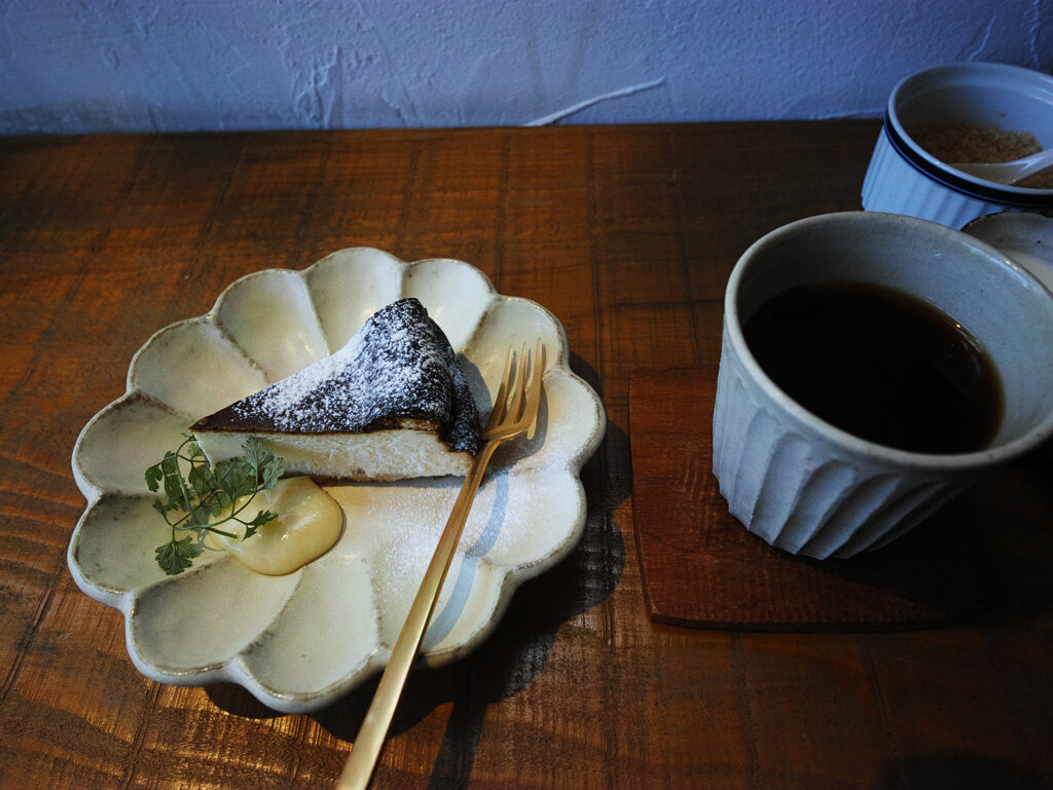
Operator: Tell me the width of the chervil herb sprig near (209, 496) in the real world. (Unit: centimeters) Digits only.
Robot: 4.8
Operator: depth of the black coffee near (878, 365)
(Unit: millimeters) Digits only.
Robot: 232
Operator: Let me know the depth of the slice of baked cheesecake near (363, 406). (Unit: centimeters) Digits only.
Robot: 27.0
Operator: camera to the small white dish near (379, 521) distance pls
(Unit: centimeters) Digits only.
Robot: 27.0
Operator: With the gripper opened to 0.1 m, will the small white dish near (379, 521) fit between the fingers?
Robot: No
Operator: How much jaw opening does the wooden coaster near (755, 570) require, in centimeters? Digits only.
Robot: 10.0
